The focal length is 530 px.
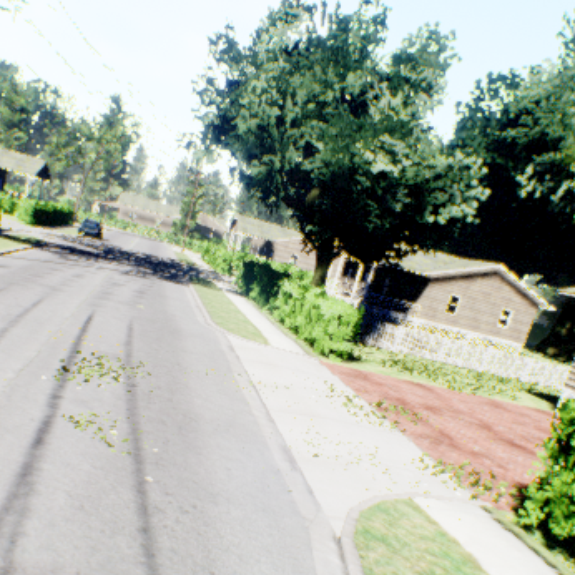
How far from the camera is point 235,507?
6233 millimetres

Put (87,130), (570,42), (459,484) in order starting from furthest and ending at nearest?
(87,130), (570,42), (459,484)

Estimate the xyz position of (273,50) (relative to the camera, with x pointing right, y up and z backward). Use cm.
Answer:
(-66, 944, -2375)

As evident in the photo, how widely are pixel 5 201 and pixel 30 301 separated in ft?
142

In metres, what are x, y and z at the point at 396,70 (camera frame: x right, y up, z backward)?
(4.73, 9.29, -25.75)

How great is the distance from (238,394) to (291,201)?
16.3 metres

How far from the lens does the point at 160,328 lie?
16.4 metres

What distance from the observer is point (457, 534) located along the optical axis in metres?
7.02

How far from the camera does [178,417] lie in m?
8.86

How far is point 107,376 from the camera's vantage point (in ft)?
33.3

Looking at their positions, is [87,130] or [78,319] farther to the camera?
[87,130]

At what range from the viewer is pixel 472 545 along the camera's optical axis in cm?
678

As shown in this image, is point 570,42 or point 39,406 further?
point 570,42

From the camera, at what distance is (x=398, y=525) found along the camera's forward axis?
677 cm

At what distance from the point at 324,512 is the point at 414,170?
701 inches

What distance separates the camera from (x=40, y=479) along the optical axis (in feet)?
18.6

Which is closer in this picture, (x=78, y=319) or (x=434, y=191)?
(x=78, y=319)

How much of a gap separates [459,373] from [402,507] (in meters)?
18.3

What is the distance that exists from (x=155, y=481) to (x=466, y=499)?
5.21 meters

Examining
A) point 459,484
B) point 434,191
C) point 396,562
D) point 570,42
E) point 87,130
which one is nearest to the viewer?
point 396,562

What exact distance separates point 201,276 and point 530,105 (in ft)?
106

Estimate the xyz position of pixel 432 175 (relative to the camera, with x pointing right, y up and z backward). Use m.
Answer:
(5.91, 4.37, -23.24)

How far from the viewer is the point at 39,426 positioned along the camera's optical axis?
23.2 feet
